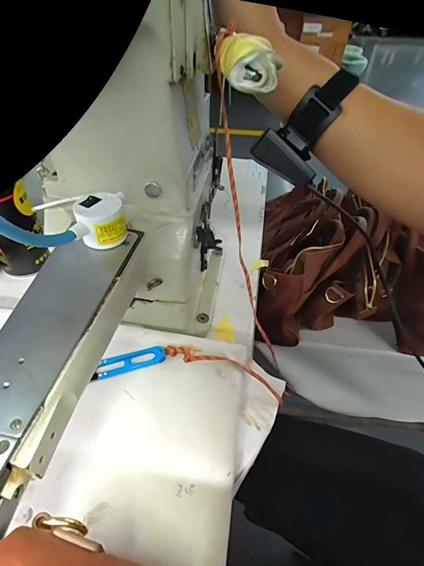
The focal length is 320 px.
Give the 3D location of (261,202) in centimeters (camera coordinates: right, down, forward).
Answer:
(9.1, -14.9, 60.0)

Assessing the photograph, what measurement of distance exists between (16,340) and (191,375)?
17.6 cm

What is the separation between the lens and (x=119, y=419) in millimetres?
303

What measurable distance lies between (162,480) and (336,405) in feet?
2.034

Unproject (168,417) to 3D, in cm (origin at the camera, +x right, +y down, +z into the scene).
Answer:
(-4.2, 12.7, 30.6)

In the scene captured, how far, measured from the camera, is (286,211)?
0.720 m

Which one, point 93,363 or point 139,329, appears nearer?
point 93,363

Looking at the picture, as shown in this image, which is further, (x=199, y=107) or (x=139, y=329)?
(x=139, y=329)

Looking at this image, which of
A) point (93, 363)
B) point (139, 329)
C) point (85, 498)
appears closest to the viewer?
point (93, 363)

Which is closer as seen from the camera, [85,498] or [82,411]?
[85,498]

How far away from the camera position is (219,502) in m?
0.261

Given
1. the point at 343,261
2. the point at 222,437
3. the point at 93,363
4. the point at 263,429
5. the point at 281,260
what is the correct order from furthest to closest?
the point at 281,260 > the point at 343,261 > the point at 263,429 > the point at 222,437 > the point at 93,363

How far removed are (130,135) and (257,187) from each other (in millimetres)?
406

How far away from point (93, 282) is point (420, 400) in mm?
778

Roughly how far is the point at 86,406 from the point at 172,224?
0.190 m

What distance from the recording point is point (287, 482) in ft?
1.380

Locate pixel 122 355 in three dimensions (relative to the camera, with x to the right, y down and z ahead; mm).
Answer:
(-94, 76, 339)

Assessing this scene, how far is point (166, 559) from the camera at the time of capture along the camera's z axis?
236 mm

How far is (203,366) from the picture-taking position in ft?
1.100

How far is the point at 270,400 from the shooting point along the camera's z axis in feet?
1.145

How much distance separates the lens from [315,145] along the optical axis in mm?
334

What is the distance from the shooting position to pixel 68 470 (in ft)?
0.895

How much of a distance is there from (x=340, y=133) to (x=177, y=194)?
166 mm
